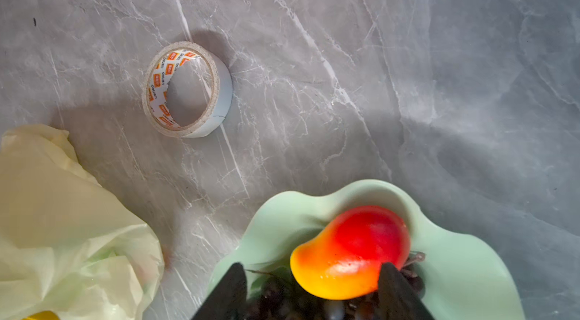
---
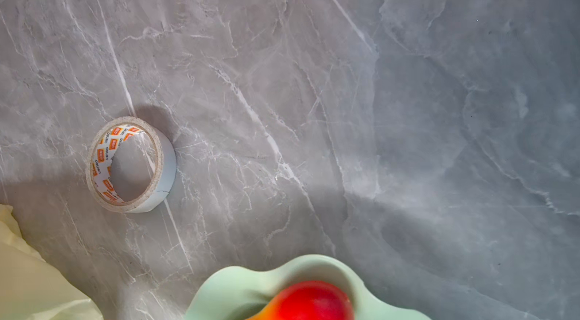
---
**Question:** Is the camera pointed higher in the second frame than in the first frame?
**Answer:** Yes

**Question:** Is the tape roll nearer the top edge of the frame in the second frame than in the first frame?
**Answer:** No

